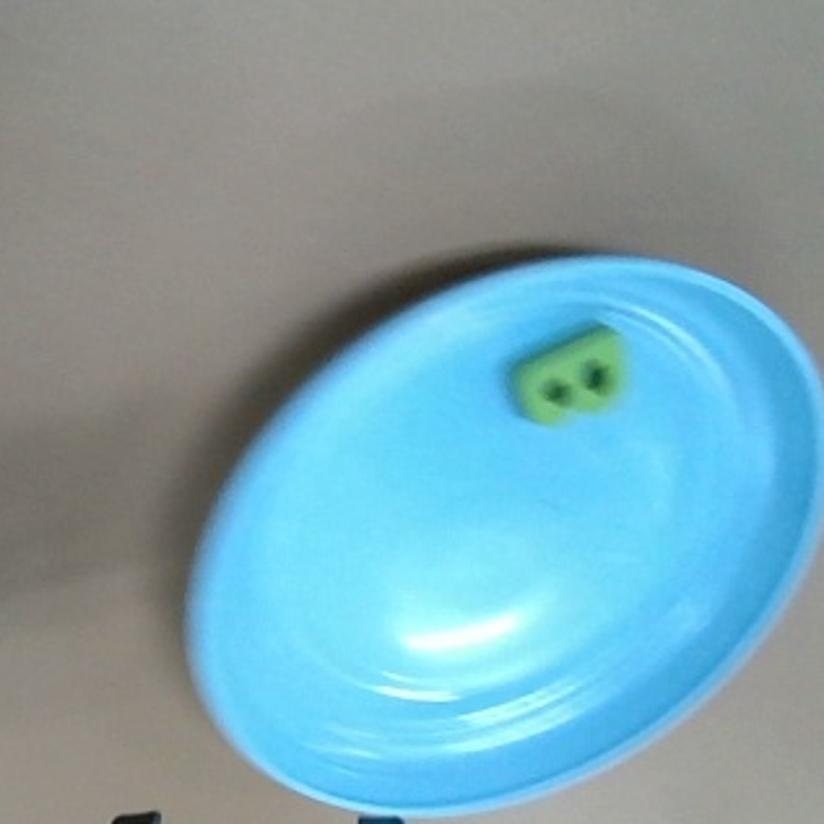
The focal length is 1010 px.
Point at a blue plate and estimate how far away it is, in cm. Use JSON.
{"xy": [458, 601], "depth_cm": 31.8}
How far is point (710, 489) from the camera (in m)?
0.32
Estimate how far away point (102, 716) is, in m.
0.31
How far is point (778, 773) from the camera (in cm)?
43.6
